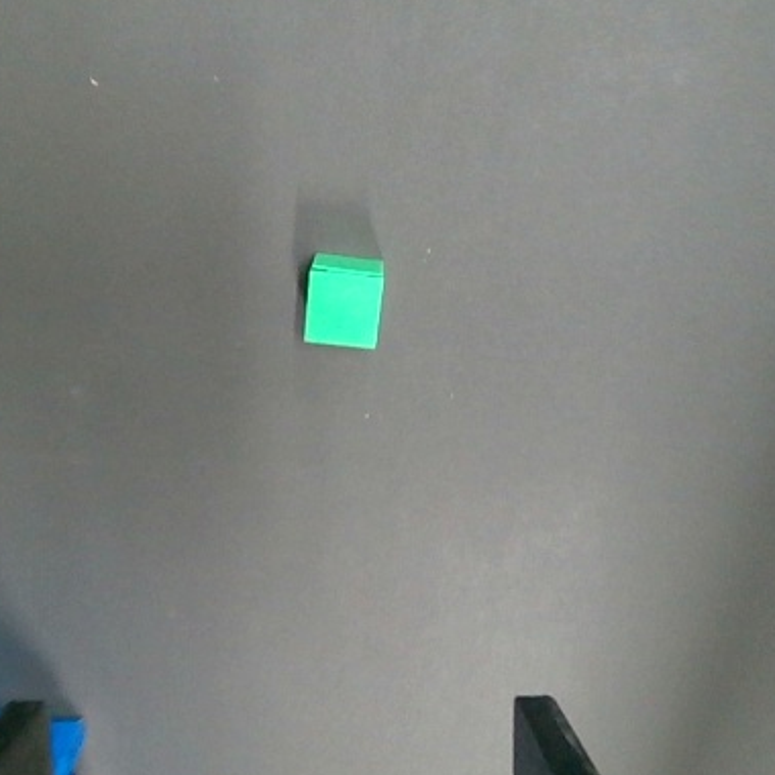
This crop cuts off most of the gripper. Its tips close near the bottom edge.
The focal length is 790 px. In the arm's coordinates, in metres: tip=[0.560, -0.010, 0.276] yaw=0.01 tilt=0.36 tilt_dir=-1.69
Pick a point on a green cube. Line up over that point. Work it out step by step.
Green cube: pixel (343, 298)
Spot straight below the gripper: (339, 337)
Gap right in the picture ≈ 0.003 m
Gap up in the picture ≈ 0.029 m
Picture right, in the arm's axes = (cos(yaw), sin(yaw)) = (cos(0.01), sin(0.01)) = (1.000, 0.010)
Picture up, in the arm's axes = (-sin(yaw), cos(yaw)) = (-0.010, 1.000)
Move = gap right · picture right + gap up · picture up = 0.003 · (1.000, 0.010) + 0.029 · (-0.010, 1.000) = (0.003, 0.029) m
New position = tip + move = (0.560, -0.010) + (0.003, 0.029) = (0.563, 0.019) m
Length of the move = √(0.003² + 0.029²) = 0.029 m
Lined up already (within 0.02 m)? 0.029 ≥ 0.02, so no
